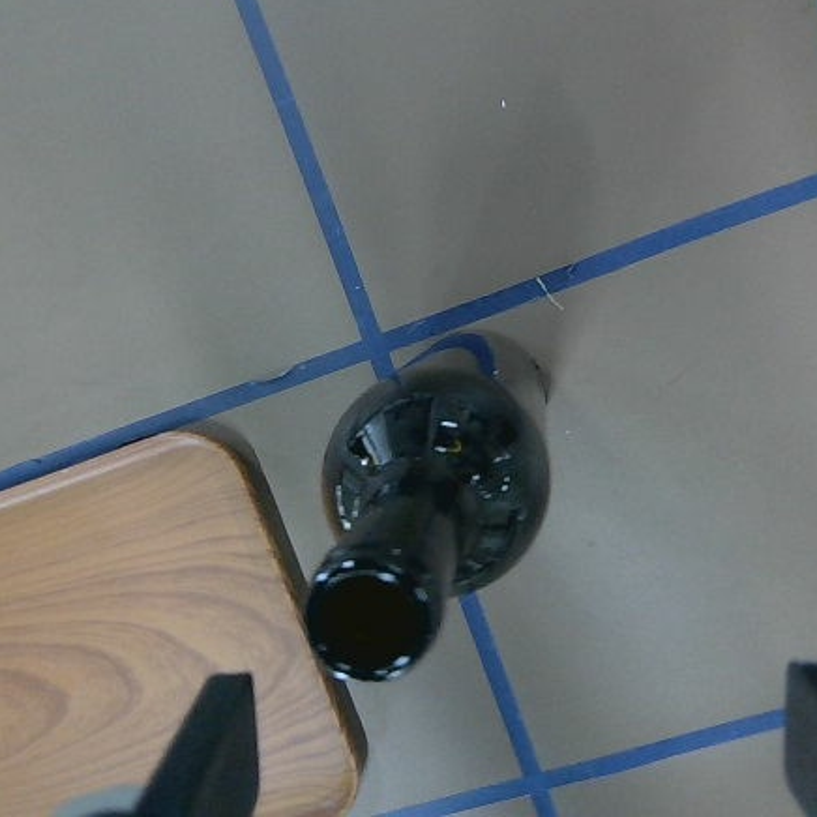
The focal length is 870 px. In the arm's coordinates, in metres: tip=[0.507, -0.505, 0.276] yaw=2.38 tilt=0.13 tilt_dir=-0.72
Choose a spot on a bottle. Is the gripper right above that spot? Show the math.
Bottle: pixel (401, 506)
Spot straight below the gripper: (538, 506)
Error right in the picture ≈ -0.035 m
Error up in the picture ≈ 0.012 m
Picture right, in the arm's axes = (cos(yaw), sin(yaw)) = (cos(2.38), sin(2.38)) = (-0.724, 0.690)
Picture up, in the arm's axes = (-sin(yaw), cos(yaw)) = (-0.690, -0.724)
Move = error right × picture right + error up × picture up = -0.035 × (-0.724, 0.690) + 0.012 × (-0.690, -0.724) = (0.017, -0.033) m
Target = tip + move = (0.507, -0.505) + (0.017, -0.033) = (0.524, -0.538) m
Length of the move = √(0.017² + (-0.033)²) = 0.037 m
Lined up (within 0.02 m)? 0.037 ≥ 0.02, so no
